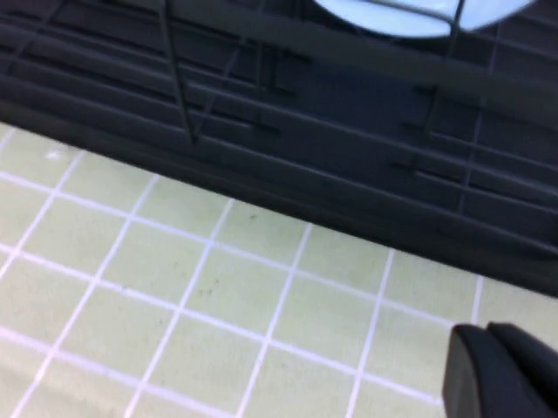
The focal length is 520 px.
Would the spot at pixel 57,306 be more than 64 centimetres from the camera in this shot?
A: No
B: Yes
A
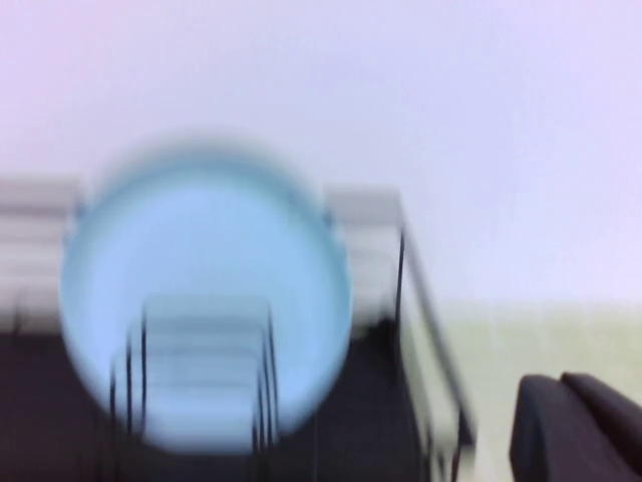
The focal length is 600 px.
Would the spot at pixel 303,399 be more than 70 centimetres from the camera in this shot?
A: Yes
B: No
B
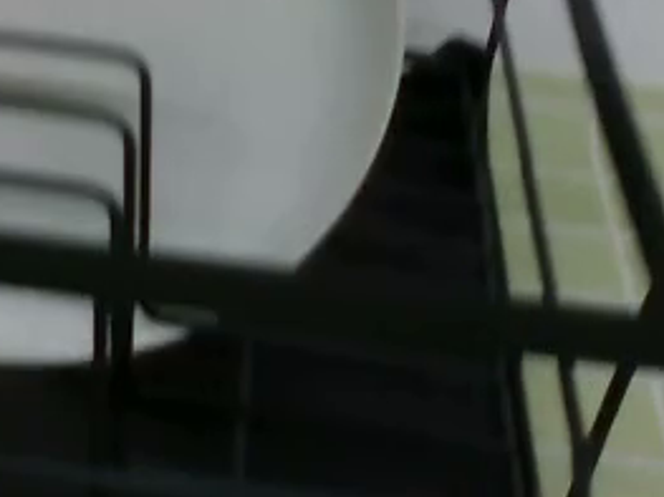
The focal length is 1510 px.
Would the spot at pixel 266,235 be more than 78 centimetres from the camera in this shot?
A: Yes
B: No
B
